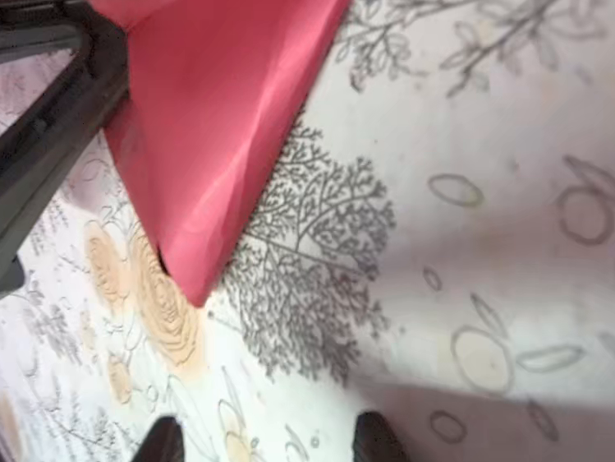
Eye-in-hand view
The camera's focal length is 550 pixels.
Could you estimate how far the spot at (x=80, y=110) is from the camera? ~11.6 centimeters
If I'm looking through this camera, how far away is the spot at (x=114, y=448)? ~21.8 centimeters
When you look at this picture and think about how far things are from the camera, which would you say is nearer, the spot at (x=387, y=426) or the spot at (x=254, y=237)? the spot at (x=387, y=426)
distance from camera to the spot at (x=518, y=371)? ~7.9 centimeters
Please estimate how far the spot at (x=221, y=80) lies from the spot at (x=429, y=156). ~4.2 centimeters
What's the camera depth reading for the spot at (x=429, y=156)? ~7.9 centimeters
Looking at this photo, what's the depth of the spot at (x=221, y=80)? ~9.9 centimeters
Please give distance of the spot at (x=387, y=426) from the spot at (x=80, y=110). ~8.5 centimeters
